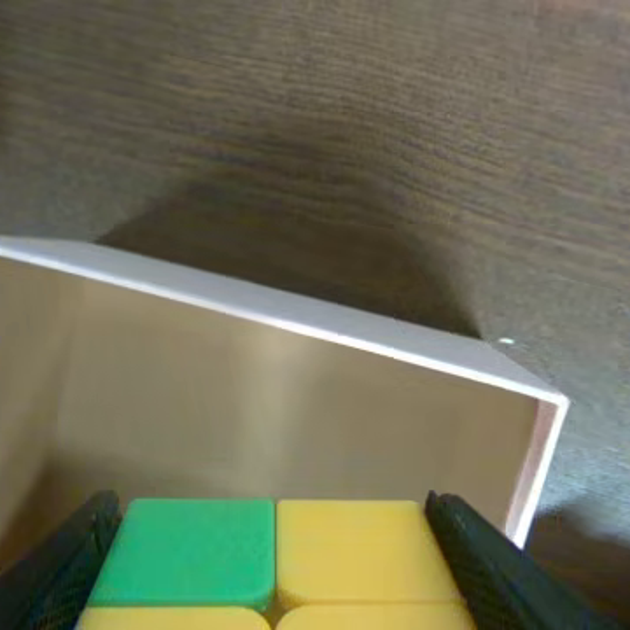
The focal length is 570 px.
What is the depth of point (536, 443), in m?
0.153
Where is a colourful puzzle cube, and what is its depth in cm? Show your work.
Pixel: (189, 559)
Edge pixels: (108, 552), (273, 555)
Size in the image = √((273 - 108)² + (555 - 552)²) = 165 px
Actual size ≈ 2.2 cm
Depth = focal length · actual size / size in the image = 570 · 2.2 / 165 = 7.6 cm
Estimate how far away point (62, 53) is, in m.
0.265
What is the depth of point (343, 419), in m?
0.258
